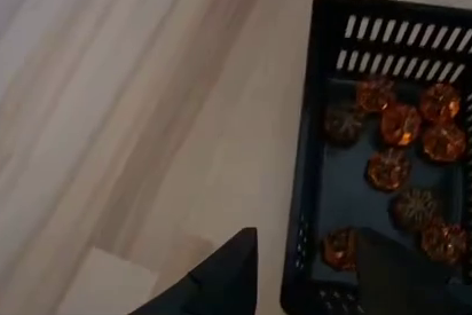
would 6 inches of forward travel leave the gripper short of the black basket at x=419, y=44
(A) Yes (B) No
(B)
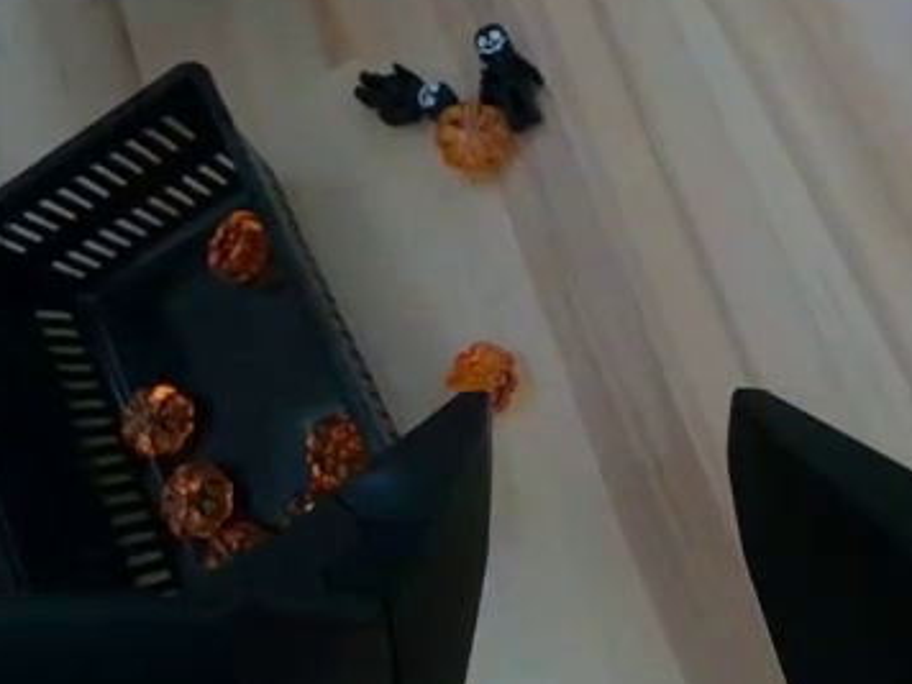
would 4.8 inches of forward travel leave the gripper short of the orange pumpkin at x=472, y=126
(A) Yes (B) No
(A)
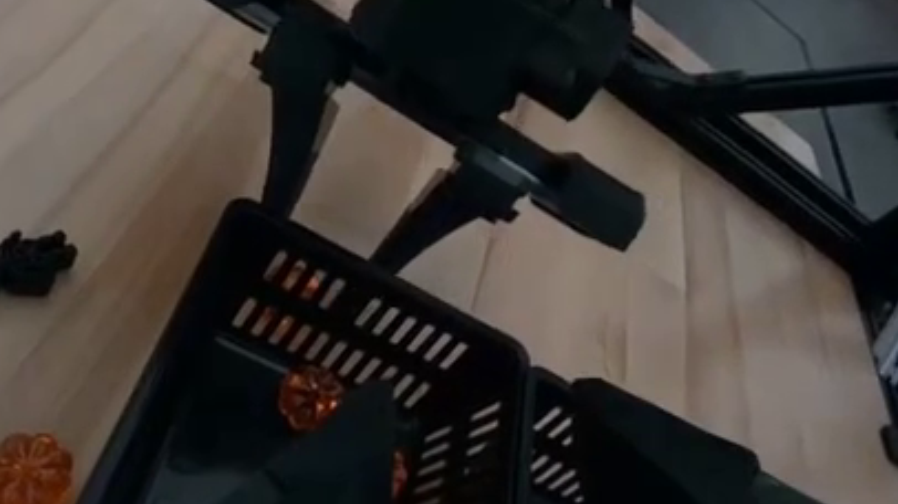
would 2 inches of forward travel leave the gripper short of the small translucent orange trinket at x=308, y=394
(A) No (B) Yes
(B)
